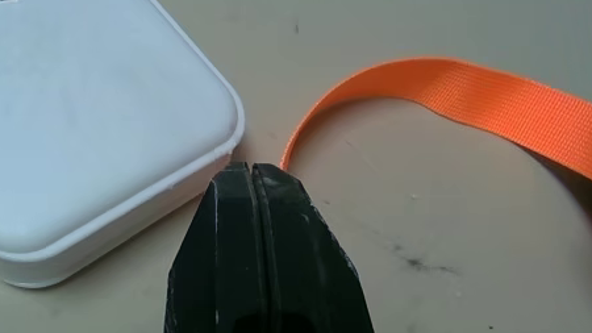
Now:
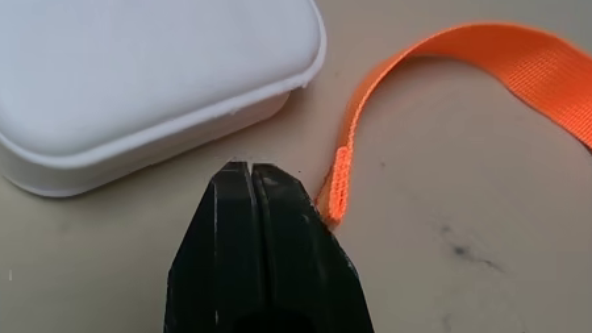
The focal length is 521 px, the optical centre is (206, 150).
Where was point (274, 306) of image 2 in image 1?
on the gripper
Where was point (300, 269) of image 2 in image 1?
on the gripper
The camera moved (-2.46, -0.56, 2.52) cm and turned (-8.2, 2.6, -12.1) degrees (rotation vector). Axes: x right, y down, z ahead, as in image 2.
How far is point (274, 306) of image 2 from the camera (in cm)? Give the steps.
Match in image 1: it moves with the camera, so can't triangulate
Depth by eye ≈ 7.9 cm
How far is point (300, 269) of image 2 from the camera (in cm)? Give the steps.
Match in image 1: it moves with the camera, so can't triangulate
Depth by eye ≈ 8.5 cm
